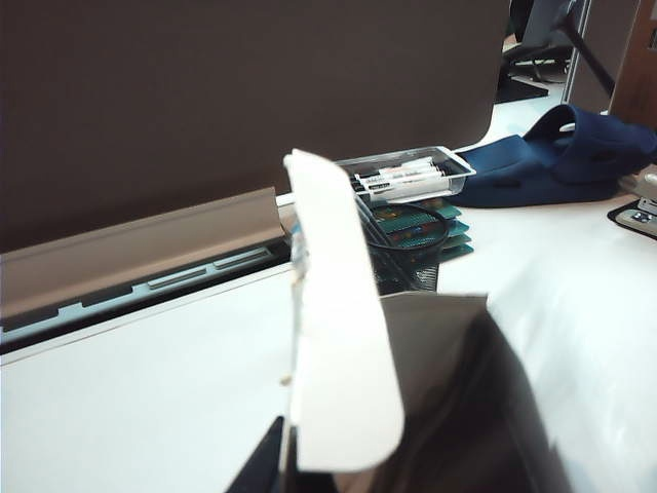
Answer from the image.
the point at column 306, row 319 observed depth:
10cm.
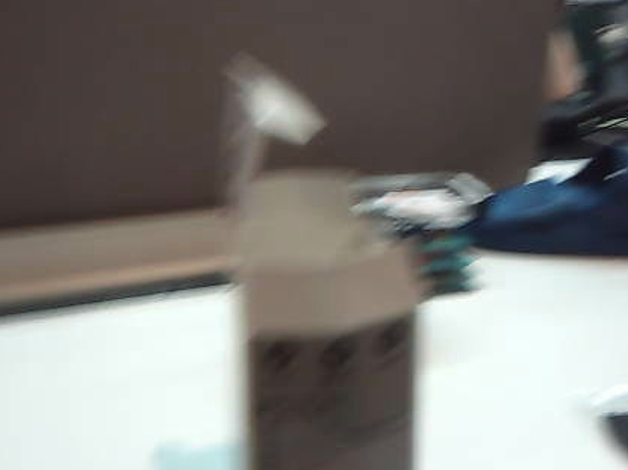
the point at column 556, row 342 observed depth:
61cm.
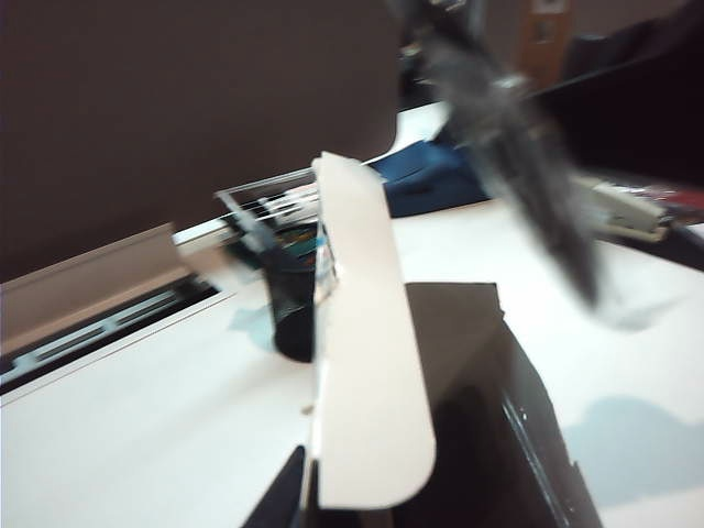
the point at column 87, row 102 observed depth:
51cm.
